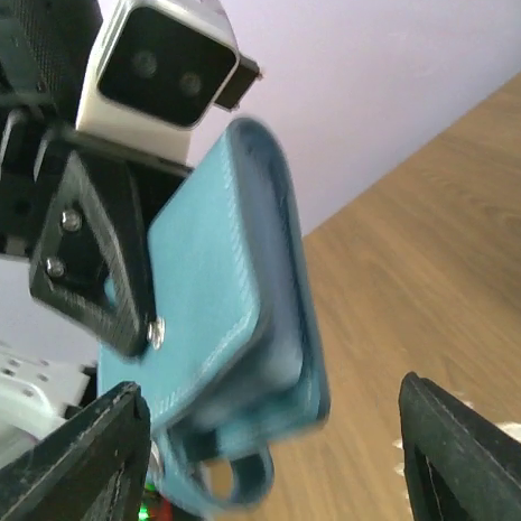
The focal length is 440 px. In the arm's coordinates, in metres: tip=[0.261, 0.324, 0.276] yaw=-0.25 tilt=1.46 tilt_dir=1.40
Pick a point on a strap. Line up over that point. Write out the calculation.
Strap: pixel (252, 471)
Spot straight below the gripper: (275, 404)
Gap right in the picture ≈ -0.026 m
Gap up in the picture ≈ 0.006 m, ignoring height (the point only appears below the landing spot because of the viewpoint)
Picture right, in the arm's axes = (cos(yaw), sin(yaw)) = (cos(-0.25), sin(-0.25)) = (0.969, -0.247)
Picture up, in the arm's axes = (-sin(yaw), cos(yaw)) = (0.247, 0.969)
Move = gap right · picture right + gap up · picture up = -0.026 · (0.969, -0.247) + 0.006 · (0.247, 0.969) = (-0.024, 0.012) m
Target = tip + move = (0.261, 0.324) + (-0.024, 0.012) = (0.237, 0.336) m
Length of the move = √((-0.024)² + 0.012²) = 0.027 m
Already lined up (within 0.02 m)? 0.027 ≥ 0.02, so no
